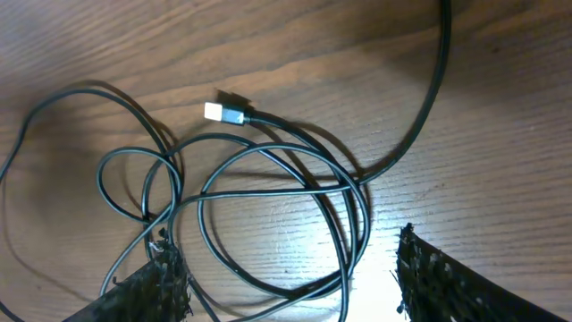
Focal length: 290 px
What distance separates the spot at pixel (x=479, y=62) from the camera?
16.1 centimetres
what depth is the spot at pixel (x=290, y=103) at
20.3 centimetres
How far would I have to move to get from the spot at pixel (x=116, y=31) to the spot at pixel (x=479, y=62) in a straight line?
27.2 centimetres
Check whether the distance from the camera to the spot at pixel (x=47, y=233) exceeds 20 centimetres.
Yes
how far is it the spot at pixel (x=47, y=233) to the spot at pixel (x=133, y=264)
12.8 centimetres
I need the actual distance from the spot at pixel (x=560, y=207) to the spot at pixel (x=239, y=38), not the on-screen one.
22.2 centimetres
